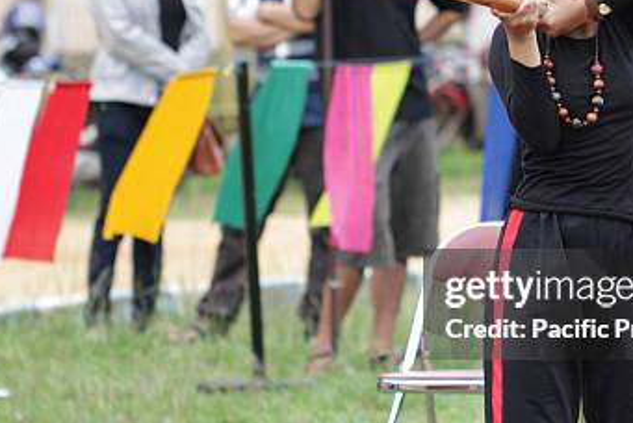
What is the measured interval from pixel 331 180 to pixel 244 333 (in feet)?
6.31

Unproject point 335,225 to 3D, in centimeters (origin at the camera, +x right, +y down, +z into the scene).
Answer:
(7, 5, 1689)

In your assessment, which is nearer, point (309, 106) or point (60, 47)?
point (309, 106)

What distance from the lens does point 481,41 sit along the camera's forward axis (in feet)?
110

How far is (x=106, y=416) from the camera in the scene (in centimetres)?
1537

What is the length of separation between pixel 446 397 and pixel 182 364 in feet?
5.14

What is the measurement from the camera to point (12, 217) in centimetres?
1553

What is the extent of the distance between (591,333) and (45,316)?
9.86 meters

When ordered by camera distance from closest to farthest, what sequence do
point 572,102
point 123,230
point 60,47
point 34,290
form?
point 572,102 → point 123,230 → point 34,290 → point 60,47

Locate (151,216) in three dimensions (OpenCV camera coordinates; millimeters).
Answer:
(-628, 18, 16376)

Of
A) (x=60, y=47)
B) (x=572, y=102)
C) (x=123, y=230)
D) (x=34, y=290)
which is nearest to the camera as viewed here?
(x=572, y=102)

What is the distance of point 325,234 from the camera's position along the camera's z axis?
18.4m

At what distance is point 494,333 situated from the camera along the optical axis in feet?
31.7

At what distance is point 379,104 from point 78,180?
42.8 ft

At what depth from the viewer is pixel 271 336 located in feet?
60.6

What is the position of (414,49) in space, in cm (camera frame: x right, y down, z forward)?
(40, -66, 1762)

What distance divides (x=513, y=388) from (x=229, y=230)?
936cm

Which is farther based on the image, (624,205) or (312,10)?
(312,10)

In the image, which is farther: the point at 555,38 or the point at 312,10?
the point at 312,10

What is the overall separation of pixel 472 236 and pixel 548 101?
2.20m

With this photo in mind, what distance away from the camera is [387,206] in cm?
1730

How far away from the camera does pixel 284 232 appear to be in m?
25.8

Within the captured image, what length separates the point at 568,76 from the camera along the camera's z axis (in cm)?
945
